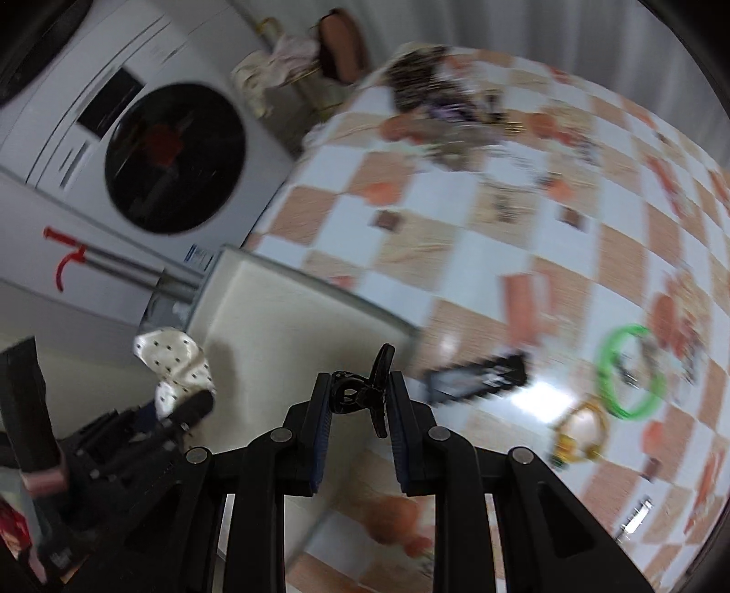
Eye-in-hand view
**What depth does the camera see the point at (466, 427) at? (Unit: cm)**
18.4cm

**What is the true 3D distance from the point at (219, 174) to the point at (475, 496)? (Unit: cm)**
100.2cm

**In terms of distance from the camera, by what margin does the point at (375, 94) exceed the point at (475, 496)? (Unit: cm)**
25.3cm

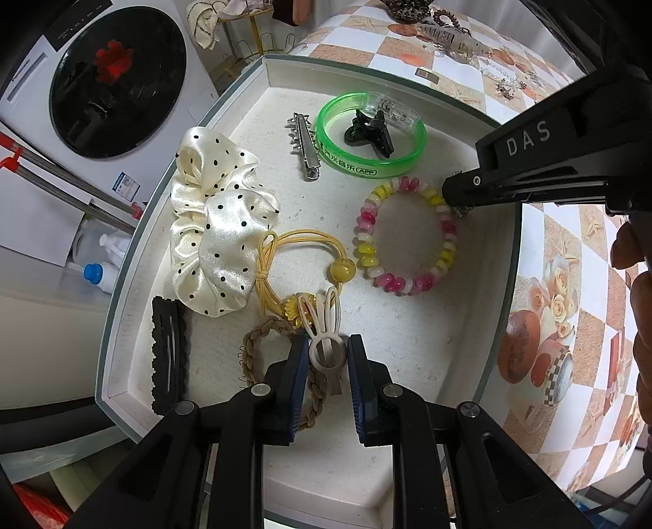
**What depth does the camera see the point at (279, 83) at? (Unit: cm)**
16.6cm

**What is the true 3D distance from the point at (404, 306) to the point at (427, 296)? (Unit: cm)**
1.6cm

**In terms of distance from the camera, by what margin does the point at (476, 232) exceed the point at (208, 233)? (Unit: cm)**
4.0cm

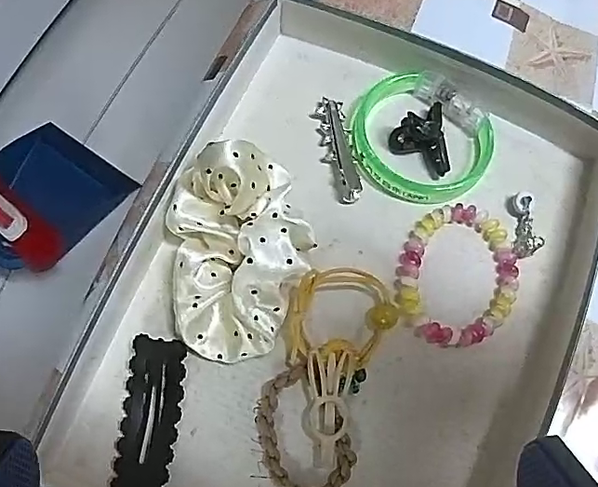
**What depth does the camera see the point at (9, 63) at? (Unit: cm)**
93.2cm

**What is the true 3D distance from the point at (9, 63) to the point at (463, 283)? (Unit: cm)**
96.3cm

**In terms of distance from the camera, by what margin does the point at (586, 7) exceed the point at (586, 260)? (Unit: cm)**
8.5cm

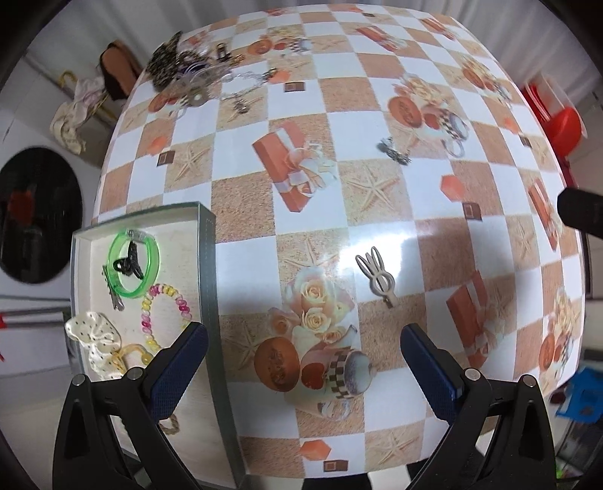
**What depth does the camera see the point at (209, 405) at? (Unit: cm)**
18.3cm

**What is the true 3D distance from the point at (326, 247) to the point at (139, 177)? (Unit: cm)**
24.3cm

